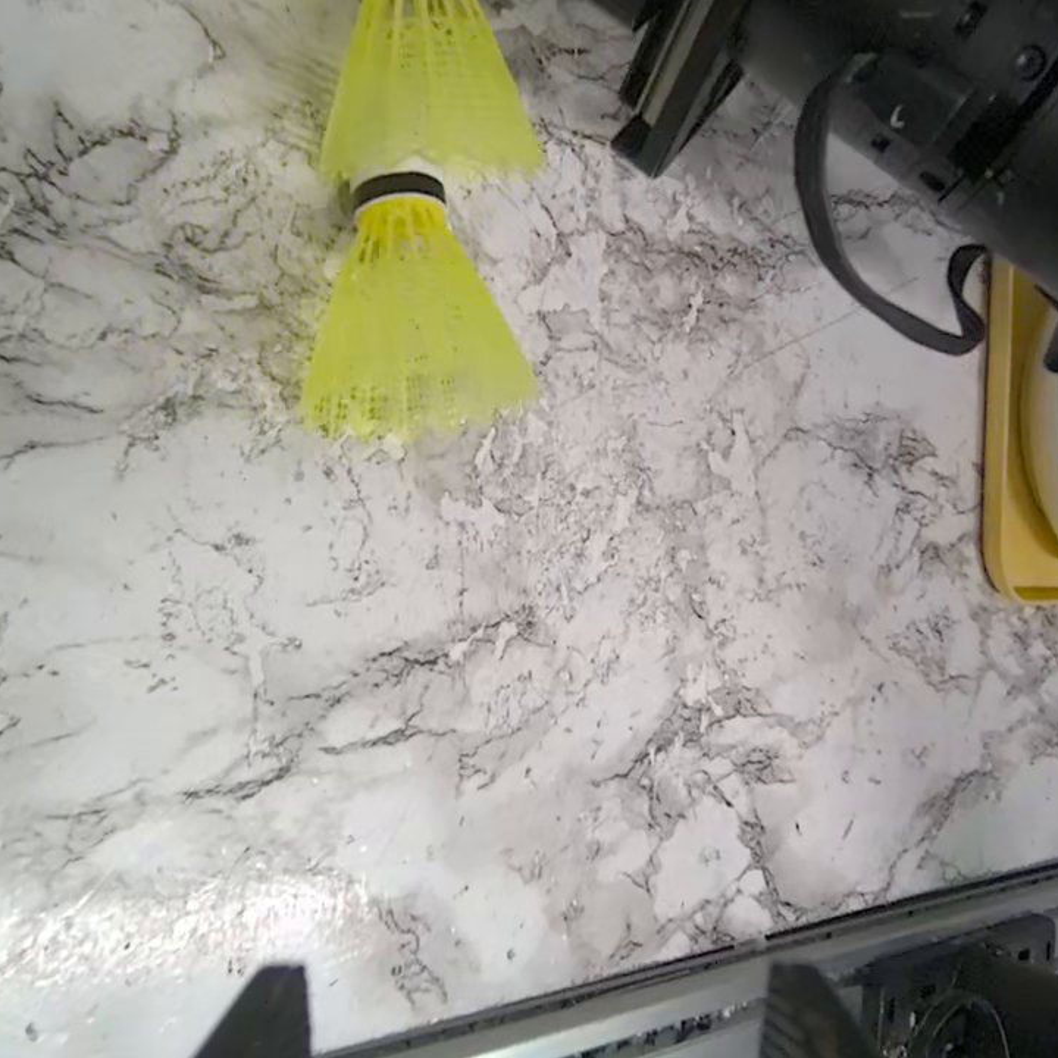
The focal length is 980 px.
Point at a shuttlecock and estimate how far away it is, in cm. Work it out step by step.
Pixel: (418, 365)
Edges: (310, 356), (480, 275)
Size in the image = √((480 - 310)² + (356 - 275)²) = 188 px
Physical size ≈ 5.2 cm
Distance from the camera = focal length × physical size / size in the image = 980 × 5.2 / 188 = 27.1 cm
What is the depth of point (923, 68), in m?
0.174
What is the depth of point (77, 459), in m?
0.239
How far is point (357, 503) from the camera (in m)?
0.289
